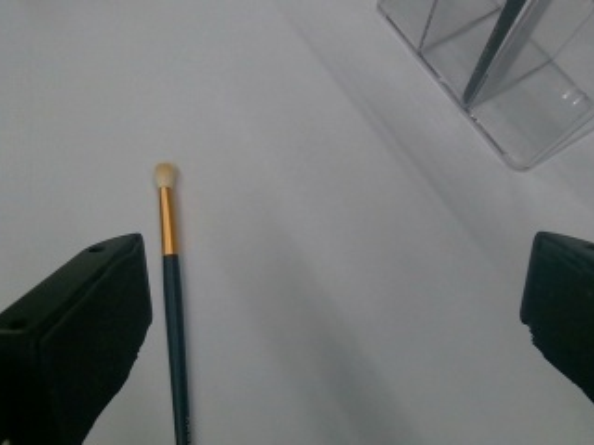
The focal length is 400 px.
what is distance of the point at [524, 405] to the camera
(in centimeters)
17cm
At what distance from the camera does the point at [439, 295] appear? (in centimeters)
19cm
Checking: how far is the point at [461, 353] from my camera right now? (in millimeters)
178mm
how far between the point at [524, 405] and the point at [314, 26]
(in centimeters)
22cm
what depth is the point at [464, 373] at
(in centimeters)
18cm
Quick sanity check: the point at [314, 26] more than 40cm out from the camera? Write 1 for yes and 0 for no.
0
